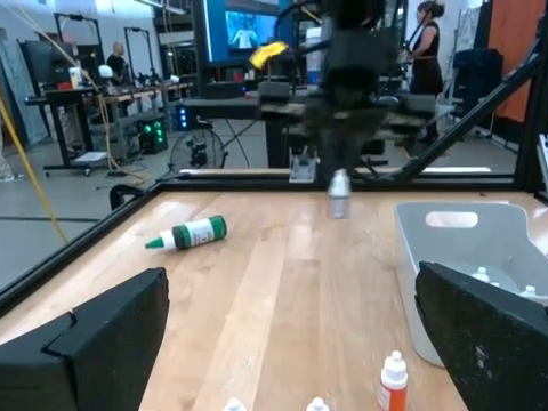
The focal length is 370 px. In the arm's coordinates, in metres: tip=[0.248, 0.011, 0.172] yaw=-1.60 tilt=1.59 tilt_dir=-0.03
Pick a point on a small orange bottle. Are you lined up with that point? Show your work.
Small orange bottle: at (393, 384)
Where the gripper would land, going straight down: below the image
Offset right in the image ≈ 0.081 m
Offset up in the image ≈ 0.107 m
Image right, in the arm's axes = (cos(yaw), sin(yaw)) = (cos(-1.60), sin(-1.60)) = (-0.029, -1.000)
Image up, in the arm's axes = (-sin(yaw), cos(yaw)) = (1.000, -0.029)
Move = offset right × image right + offset up × image up = 0.081 × (-0.029, -1.000) + 0.107 × (1.000, -0.029) = (0.105, -0.084) m
Goal = tip + move = (0.248, 0.011) + (0.105, -0.084) = (0.353, -0.073) m
Distance to move = √(0.105² + (-0.084)²) = 0.134 m
Lined up (within 0.02 m)? 0.134 ≥ 0.02, so no
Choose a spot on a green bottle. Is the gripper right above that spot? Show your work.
Green bottle: at (190, 234)
Where the gripper would land, going straight down: below the image
Offset right in the image ≈ -0.112 m
Offset up in the image ≈ 0.397 m
Image right, in the arm's axes = (cos(yaw), sin(yaw)) = (cos(-1.60), sin(-1.60)) = (-0.029, -1.000)
Image up, in the arm's axes = (-sin(yaw), cos(yaw)) = (1.000, -0.029)
Move = offset right × image right + offset up × image up = -0.112 × (-0.029, -1.000) + 0.397 × (1.000, -0.029) = (0.400, 0.100) m
Goal = tip + move = (0.248, 0.011) + (0.400, 0.100) = (0.648, 0.111) m
Distance to move = √(0.400² + 0.100²) = 0.412 m
Lined up (within 0.02 m)? 0.412 ≥ 0.02, so no
